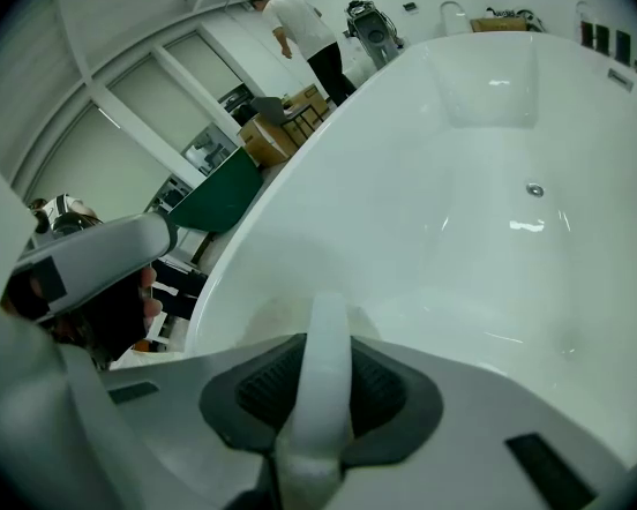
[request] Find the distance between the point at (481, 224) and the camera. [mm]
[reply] 404mm
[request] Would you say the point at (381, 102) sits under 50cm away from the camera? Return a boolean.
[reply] true
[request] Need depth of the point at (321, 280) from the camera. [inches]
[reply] 9.6in
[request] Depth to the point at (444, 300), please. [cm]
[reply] 38.4cm
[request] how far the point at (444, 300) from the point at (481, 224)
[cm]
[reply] 27.2cm
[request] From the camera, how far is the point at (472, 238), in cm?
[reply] 40.8cm
